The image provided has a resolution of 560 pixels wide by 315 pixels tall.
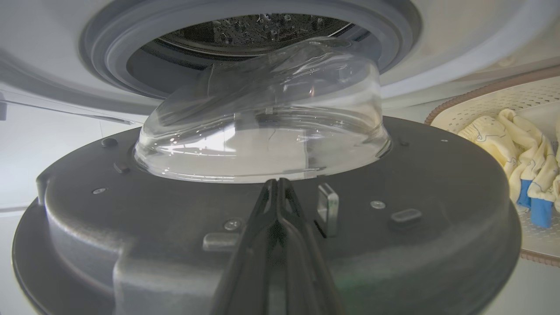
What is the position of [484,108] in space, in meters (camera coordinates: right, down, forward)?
(0.345, -0.082, 0.351)

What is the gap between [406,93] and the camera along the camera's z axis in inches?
14.74

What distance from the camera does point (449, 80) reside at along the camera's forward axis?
0.950ft

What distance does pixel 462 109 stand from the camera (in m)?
0.37

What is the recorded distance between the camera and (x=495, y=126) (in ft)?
1.23

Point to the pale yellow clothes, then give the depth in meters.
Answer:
[512, 150], 0.353 meters

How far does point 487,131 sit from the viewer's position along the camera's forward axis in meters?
0.38

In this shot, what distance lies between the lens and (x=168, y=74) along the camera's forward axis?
0.28 m

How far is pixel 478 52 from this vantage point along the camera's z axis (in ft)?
0.66

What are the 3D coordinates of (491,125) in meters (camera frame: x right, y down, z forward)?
(0.385, -0.057, 0.380)

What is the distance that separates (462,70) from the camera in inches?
10.00
